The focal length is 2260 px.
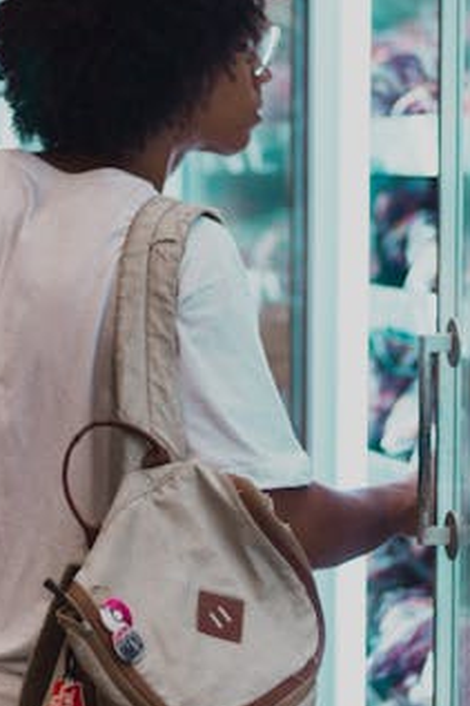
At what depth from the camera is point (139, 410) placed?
1.86 m

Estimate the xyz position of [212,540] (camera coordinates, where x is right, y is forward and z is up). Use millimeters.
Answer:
(-19, 1881, -155)

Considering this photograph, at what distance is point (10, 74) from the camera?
2.06 meters

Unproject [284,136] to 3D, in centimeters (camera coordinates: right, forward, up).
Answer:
(7, 322, 31)

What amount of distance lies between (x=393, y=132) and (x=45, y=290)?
4.76 ft

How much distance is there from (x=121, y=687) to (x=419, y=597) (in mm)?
2157

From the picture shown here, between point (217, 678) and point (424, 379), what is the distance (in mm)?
920

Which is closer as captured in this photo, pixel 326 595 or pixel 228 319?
pixel 228 319

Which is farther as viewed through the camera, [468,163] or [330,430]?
[330,430]

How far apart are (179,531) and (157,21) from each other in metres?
0.47

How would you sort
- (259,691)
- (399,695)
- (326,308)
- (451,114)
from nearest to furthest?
(259,691), (451,114), (326,308), (399,695)

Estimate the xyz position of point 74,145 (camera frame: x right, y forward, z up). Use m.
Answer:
(-0.15, 2.04, 0.19)

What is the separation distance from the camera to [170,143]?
2.05 m

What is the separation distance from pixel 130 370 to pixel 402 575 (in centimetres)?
218

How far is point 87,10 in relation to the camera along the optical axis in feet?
6.56

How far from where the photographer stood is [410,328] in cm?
337

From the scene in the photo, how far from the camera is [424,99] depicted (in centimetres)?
351

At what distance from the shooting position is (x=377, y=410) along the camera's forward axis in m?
3.90

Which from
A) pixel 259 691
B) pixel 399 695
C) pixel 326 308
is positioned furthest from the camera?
pixel 399 695

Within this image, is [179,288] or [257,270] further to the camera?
[257,270]

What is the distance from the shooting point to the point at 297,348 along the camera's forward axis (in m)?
3.21

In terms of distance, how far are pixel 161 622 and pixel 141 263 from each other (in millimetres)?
300

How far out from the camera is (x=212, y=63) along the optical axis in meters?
2.04
